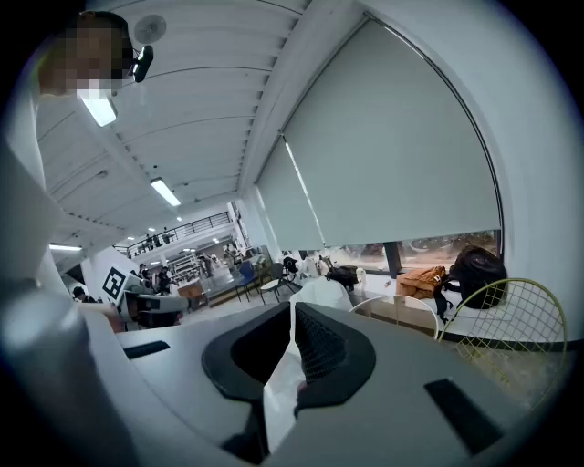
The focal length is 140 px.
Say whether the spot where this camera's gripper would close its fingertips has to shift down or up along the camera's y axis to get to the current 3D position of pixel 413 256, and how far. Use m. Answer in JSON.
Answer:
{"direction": "down", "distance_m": 0.156}

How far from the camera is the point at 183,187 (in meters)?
2.49

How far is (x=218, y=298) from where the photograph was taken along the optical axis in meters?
3.21

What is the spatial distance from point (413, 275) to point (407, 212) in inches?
19.60

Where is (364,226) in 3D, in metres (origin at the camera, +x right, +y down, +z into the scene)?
(0.686, -0.097, 1.226)

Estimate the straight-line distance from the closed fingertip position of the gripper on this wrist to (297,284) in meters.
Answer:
2.69

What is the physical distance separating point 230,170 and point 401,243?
11.219 ft

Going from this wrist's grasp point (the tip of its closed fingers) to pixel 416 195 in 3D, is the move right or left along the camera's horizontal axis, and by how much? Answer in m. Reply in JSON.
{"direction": "right", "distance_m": 0.872}

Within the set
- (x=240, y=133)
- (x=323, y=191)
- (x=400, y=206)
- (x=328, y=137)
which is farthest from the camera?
(x=240, y=133)

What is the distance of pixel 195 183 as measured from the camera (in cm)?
261.9

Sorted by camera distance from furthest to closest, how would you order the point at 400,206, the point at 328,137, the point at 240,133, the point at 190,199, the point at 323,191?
the point at 190,199
the point at 240,133
the point at 323,191
the point at 328,137
the point at 400,206

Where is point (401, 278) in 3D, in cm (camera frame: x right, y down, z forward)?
(92.4, 35.7, 97.1)

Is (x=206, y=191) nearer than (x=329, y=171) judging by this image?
No

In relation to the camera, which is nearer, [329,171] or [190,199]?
[329,171]

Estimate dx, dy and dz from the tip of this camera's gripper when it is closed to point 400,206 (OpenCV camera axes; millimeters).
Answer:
(823, -283, 773)

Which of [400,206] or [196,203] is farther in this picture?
[196,203]

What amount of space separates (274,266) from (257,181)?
7.021ft

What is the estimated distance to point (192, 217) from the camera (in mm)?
4249

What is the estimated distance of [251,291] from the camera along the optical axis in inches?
128.91

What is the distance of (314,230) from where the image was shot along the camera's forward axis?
193.9 centimetres

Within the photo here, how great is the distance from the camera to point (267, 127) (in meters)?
1.66

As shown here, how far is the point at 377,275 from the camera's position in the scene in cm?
132.1

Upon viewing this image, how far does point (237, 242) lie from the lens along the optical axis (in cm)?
472.0

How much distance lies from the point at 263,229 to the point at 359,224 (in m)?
2.53

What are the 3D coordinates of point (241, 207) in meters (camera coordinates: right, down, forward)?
(-1.690, -0.967, 4.330)

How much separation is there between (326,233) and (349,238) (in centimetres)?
37.3

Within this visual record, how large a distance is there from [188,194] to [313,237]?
3.20 m
